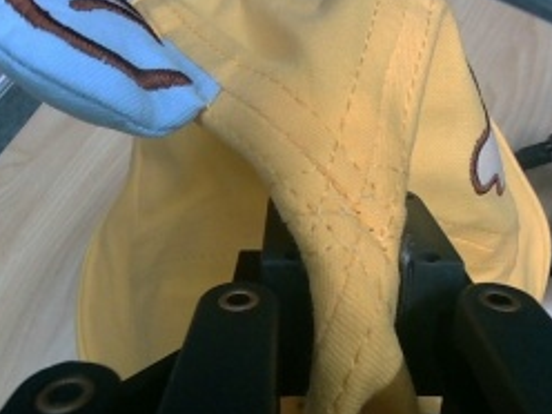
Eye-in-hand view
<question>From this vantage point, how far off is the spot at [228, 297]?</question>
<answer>75 millimeters</answer>
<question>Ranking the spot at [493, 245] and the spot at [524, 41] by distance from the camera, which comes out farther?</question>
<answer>The spot at [524, 41]</answer>
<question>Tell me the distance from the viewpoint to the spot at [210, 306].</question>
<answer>73 millimeters</answer>
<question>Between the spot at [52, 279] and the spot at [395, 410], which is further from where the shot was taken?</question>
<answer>The spot at [52, 279]</answer>
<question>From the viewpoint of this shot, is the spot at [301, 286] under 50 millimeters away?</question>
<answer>Nope</answer>
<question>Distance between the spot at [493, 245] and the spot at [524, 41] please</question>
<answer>368 millimeters</answer>
